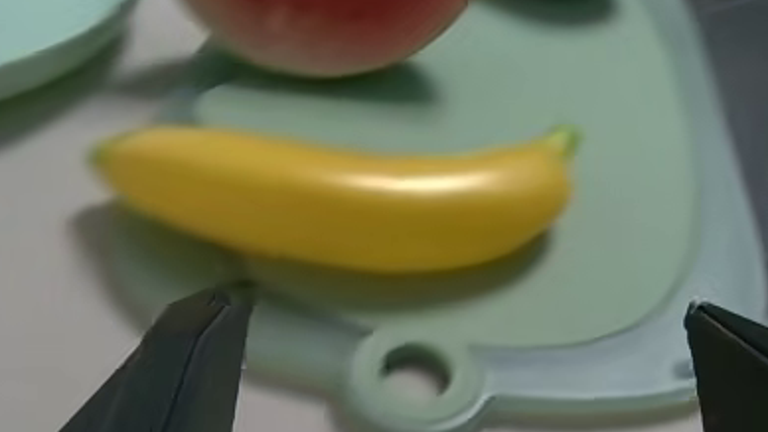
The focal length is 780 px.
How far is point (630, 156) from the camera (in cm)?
28.0
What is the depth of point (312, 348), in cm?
21.0
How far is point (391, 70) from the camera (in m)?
0.317
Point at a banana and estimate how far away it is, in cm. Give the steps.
Pixel: (338, 194)
Opposite edges: (121, 200), (567, 202)
Apparent size = sqrt((567 - 121)^2 + (202 - 200)^2) = 446 px
Physical size: about 13.0 cm
Depth = focal length * physical size / apparent size = 780 * 13.0 / 446 = 22.7 cm
